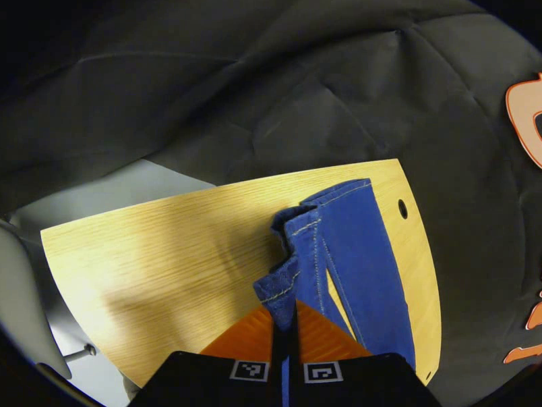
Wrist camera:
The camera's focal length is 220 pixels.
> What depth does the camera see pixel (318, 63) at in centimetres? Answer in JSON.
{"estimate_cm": 51.0}
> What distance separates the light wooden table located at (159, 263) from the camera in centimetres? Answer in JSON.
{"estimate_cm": 15.6}
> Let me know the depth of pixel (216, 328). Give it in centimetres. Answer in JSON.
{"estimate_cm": 16.2}
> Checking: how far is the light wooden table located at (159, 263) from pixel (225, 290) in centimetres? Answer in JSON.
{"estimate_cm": 6.7}
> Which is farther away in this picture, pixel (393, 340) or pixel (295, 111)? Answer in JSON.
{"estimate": "pixel (295, 111)"}
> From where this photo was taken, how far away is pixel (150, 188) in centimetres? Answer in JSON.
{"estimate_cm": 98.5}
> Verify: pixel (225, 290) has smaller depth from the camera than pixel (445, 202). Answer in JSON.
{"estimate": true}
